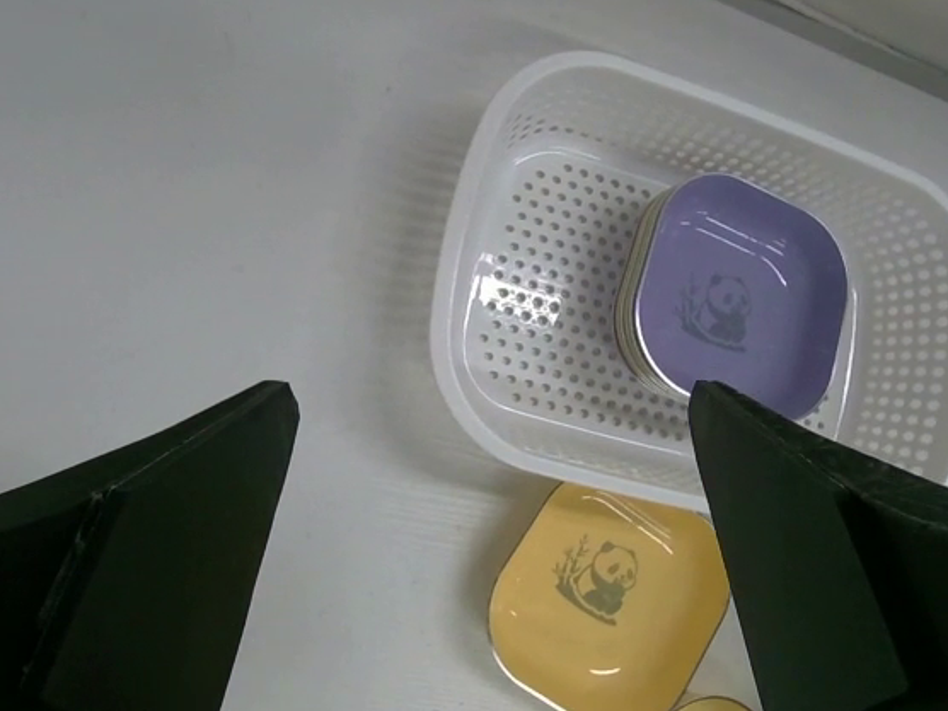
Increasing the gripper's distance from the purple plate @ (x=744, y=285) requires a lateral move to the left.
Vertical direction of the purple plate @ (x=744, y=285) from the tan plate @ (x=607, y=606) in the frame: up
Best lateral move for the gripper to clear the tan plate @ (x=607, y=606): left.
